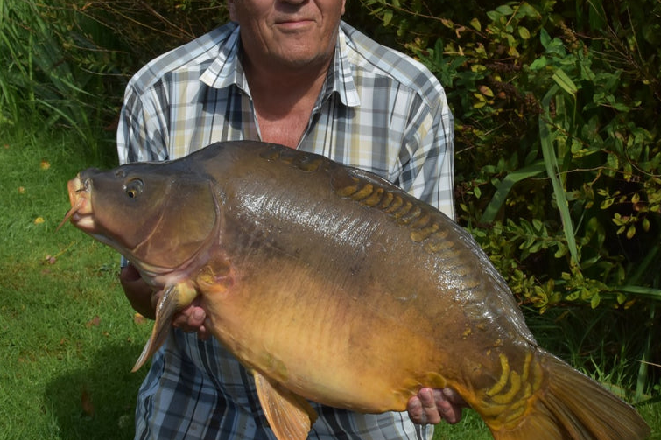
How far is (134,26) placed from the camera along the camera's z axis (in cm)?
471

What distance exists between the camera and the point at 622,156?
2970 mm

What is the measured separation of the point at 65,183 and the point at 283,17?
2.94 m

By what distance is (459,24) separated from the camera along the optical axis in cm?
348

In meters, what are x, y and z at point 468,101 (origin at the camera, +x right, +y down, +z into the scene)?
(0.46, -0.39, 3.40)

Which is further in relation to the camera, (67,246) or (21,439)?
(67,246)

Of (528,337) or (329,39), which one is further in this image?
(329,39)

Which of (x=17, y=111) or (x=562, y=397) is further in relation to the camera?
(x=17, y=111)

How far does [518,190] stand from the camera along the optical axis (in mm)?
3370

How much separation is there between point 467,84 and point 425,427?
1247 millimetres

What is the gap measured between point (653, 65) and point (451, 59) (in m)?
0.69

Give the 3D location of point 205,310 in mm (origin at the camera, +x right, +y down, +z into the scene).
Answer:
(-223, 162, 1835)

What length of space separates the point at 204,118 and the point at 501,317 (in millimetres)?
1003

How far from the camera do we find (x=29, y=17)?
5.38m

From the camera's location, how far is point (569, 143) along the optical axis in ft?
9.99

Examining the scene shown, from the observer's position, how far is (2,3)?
17.7ft

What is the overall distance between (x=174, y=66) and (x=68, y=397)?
1397 millimetres

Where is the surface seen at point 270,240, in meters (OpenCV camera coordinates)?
(-0.11, 0.04, 1.80)

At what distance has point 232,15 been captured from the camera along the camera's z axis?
2.48 metres

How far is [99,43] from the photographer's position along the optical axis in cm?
509

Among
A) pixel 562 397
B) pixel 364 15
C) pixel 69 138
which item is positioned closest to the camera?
pixel 562 397

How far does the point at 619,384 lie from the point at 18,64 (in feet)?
11.4

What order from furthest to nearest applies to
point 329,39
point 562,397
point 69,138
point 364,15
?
point 69,138, point 364,15, point 329,39, point 562,397
